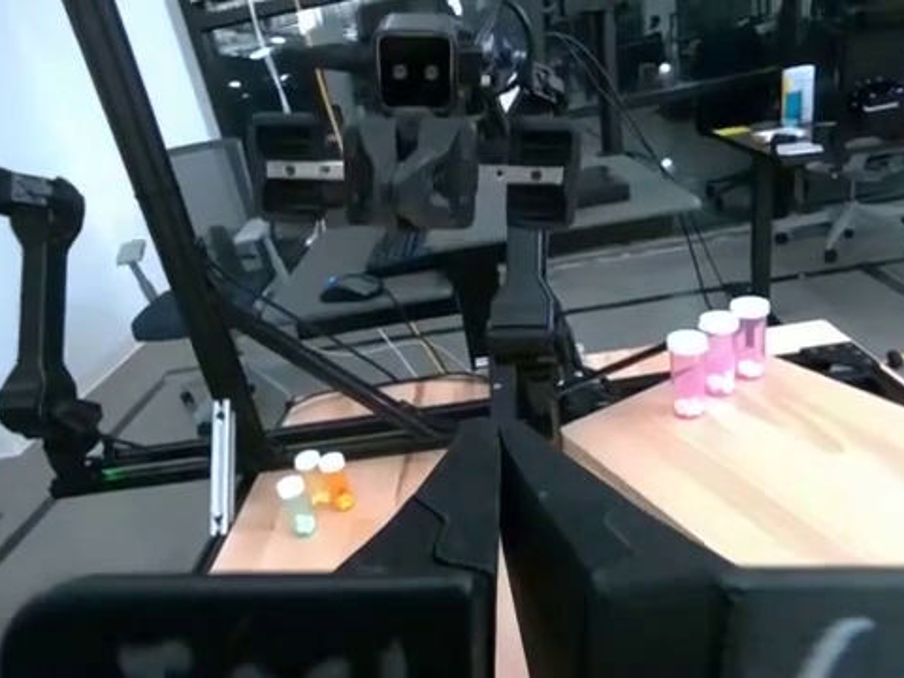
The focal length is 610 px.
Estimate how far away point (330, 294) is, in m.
1.09
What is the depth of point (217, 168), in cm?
265.9
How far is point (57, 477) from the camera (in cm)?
77.6
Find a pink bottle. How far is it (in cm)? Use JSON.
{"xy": [686, 339], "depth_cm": 43.4}
